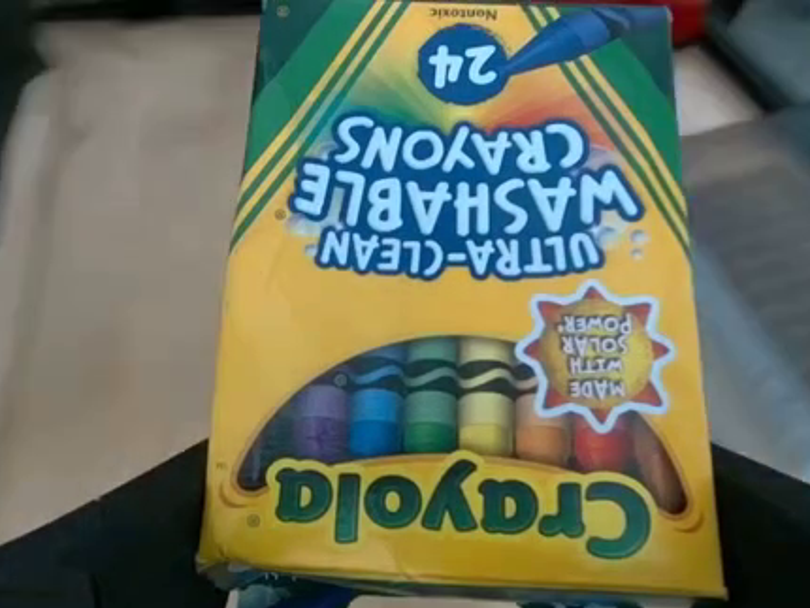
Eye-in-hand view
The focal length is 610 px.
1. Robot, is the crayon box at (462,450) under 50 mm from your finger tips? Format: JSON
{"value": true}
